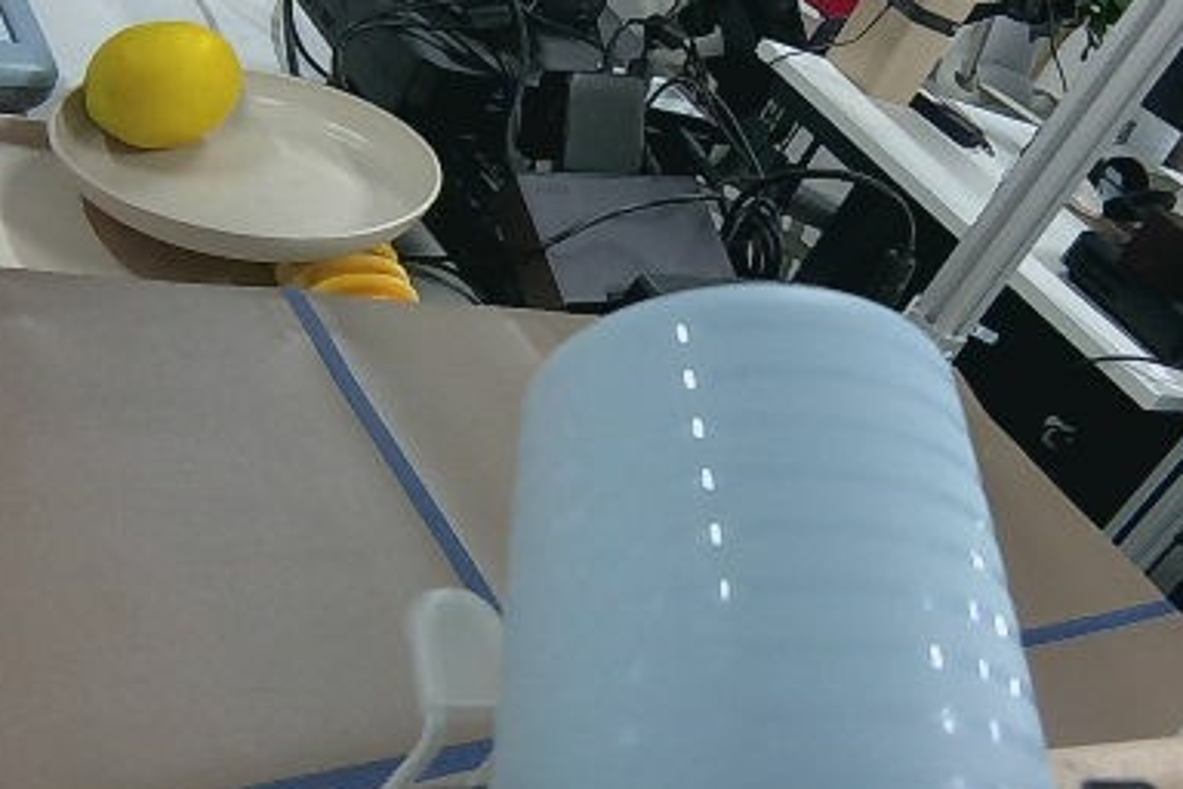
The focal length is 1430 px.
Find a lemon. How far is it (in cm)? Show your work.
Location: (164, 78)
Edges: (84, 84), (241, 84)
Size in the image = 241 - 84 = 157 px
Physical size ~ 7.8 cm
Depth = focal length * physical size / size in the image = 1430 * 7.8 / 157 = 71.0 cm
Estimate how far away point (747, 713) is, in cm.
13.5
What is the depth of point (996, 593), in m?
0.161
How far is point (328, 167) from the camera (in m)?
0.793
